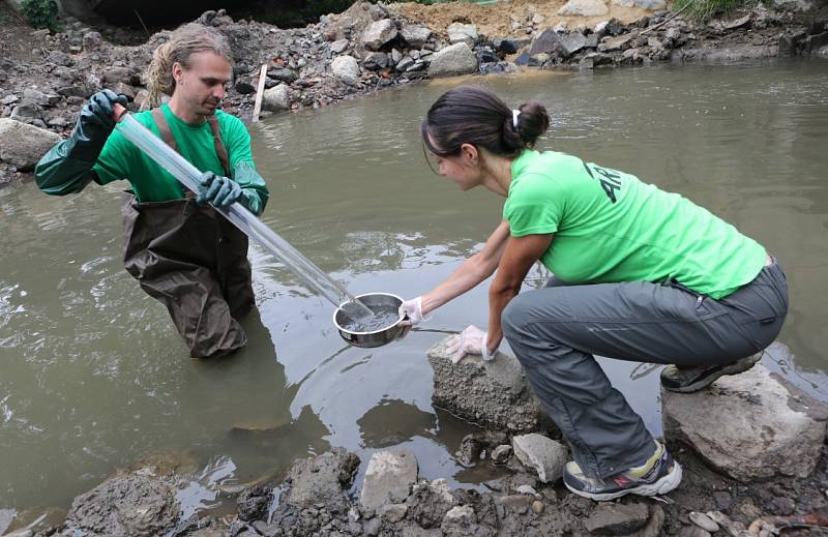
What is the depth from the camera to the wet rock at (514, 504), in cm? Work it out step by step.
Opposite edges: (495, 500), (533, 500)
Actual size across the view ≈ 13.9 cm
Size in the image = 533 − 495 = 38 px
Focal length ≈ 620 px
Depth = focal length × actual size ÷ size in the image = 620 × 13.9 ÷ 38 = 226.8 cm
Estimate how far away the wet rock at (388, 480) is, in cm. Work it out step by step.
Opposite edges: (379, 450), (379, 512)
Actual size across the view ≈ 23.9 cm
Size in the image = 512 − 450 = 62 px
Depth = focal length × actual size ÷ size in the image = 620 × 23.9 ÷ 62 = 239.0 cm
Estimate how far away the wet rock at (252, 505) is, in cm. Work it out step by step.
Opposite edges: (254, 485), (254, 521)
Actual size across the view ≈ 13.7 cm
Size in the image = 521 − 485 = 36 px
Depth = focal length × actual size ÷ size in the image = 620 × 13.7 ÷ 36 = 235.9 cm
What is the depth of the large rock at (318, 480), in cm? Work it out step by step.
Opposite edges: (285, 480), (353, 480)
Actual size across the view ≈ 26.5 cm
Size in the image = 353 − 285 = 68 px
Depth = focal length × actual size ÷ size in the image = 620 × 26.5 ÷ 68 = 241.6 cm
